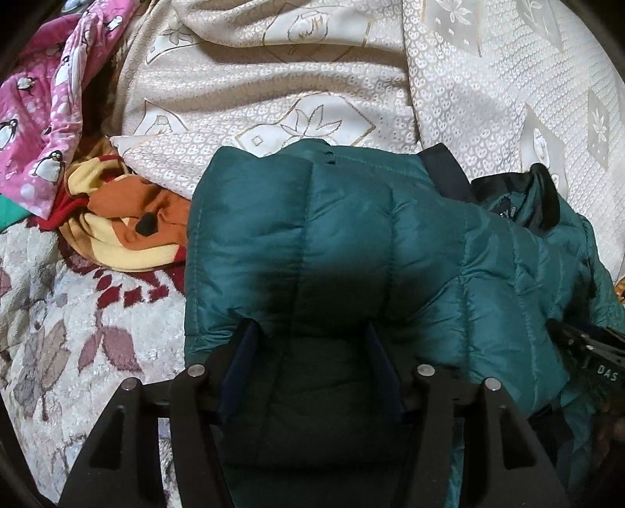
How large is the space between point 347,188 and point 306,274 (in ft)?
0.144

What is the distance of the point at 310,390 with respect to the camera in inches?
3.43

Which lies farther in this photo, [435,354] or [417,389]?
[435,354]

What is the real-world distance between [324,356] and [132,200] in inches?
8.51

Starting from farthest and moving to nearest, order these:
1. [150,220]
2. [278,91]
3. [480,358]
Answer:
[278,91], [150,220], [480,358]

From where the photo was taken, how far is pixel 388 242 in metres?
0.106

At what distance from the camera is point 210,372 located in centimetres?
6.7

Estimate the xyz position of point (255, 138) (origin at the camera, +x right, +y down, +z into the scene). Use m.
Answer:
(-0.057, -0.122, 0.211)

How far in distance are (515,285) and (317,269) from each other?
126 mm

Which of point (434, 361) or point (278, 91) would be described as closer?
point (434, 361)

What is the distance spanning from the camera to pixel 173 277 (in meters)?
0.192

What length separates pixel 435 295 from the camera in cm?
10.8

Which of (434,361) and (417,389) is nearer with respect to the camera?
(417,389)

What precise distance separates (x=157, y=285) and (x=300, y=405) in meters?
0.170

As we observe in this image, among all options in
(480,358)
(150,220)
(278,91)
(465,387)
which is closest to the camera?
(465,387)

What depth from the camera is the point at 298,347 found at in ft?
0.329

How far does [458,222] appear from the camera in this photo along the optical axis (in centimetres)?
12.1

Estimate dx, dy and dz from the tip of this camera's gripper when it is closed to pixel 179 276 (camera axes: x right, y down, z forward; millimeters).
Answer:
(-119, -22, 62)

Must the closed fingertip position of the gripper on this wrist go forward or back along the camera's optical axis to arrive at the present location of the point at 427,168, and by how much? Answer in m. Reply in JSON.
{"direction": "forward", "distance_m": 0.040}

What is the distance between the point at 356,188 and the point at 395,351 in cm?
7.4

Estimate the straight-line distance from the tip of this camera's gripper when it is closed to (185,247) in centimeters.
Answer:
13.4

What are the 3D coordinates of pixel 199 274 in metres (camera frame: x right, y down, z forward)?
(-0.052, 0.006, 0.102)

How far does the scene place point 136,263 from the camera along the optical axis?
0.183 m

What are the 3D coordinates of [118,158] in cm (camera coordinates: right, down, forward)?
(-22.7, -12.1, 19.2)

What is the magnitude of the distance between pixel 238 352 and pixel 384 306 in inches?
2.58

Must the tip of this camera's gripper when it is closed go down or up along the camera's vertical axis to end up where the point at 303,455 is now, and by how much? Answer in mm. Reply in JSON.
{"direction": "down", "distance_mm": 36}

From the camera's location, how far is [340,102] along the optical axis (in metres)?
0.200
